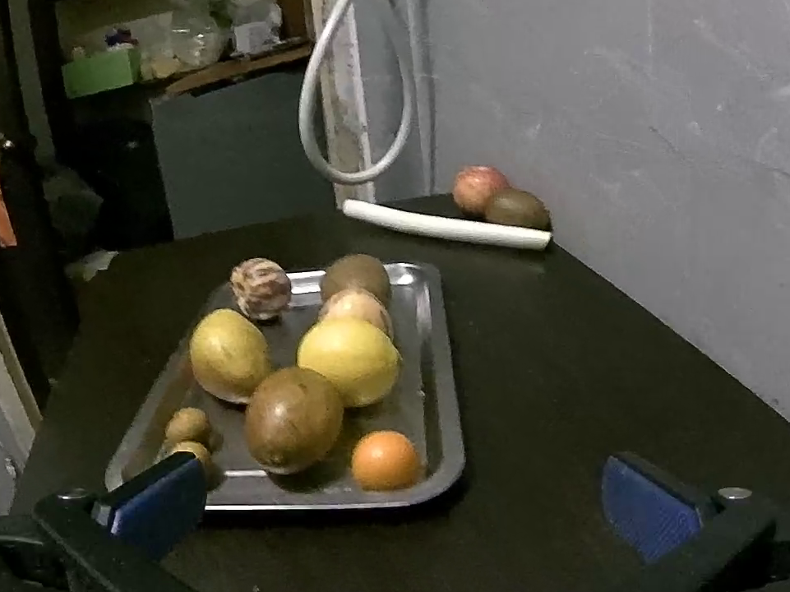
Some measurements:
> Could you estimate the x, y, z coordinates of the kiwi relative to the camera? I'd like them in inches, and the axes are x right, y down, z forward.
(4.5, -4.0, 23.8)
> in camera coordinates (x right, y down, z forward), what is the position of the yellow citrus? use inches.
(-1.3, 1.2, 14.2)
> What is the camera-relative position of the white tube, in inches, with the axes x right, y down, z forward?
(1.7, -3.4, 24.6)
